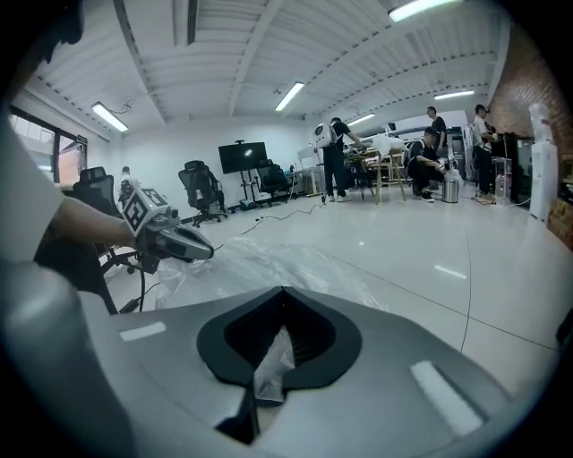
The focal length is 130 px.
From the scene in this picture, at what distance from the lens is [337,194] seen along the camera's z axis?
219.3cm

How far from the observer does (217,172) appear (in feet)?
10.82

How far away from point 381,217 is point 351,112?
17.274 feet

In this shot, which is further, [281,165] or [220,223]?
[281,165]

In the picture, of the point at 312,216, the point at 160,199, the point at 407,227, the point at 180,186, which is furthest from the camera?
the point at 180,186

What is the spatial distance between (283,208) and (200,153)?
2799 mm

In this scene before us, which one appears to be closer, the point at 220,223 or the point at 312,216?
the point at 312,216

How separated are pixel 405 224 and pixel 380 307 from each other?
35.12 inches

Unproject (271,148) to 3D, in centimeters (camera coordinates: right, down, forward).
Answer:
(-43.8, -238.0, 387.6)

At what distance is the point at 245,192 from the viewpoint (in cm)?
358.5

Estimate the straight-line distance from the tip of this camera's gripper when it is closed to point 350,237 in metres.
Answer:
0.89

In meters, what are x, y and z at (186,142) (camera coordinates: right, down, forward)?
(-2.622, -2.165, 2.780)

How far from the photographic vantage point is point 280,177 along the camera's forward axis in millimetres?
3478

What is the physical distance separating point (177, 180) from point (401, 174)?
6712 millimetres

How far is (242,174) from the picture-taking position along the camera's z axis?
345.7cm

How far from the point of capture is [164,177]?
8.789 feet

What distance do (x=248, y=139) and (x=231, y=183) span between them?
141.5 centimetres

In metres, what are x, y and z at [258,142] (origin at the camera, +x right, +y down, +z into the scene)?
(-0.738, -2.195, 3.273)

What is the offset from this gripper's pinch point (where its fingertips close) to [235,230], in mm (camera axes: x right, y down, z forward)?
(-610, 20, 1477)

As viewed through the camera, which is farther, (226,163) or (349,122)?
(349,122)

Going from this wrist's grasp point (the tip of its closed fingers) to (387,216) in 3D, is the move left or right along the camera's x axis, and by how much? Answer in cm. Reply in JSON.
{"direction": "right", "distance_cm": 99.4}

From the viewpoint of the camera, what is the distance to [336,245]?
0.81 metres

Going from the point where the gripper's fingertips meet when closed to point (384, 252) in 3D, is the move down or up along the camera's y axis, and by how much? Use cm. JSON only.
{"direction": "down", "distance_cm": 9.8}

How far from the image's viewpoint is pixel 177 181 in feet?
9.41

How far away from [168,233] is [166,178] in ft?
13.08

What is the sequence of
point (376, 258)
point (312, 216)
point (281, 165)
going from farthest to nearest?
point (281, 165), point (312, 216), point (376, 258)

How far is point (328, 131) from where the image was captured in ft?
5.88
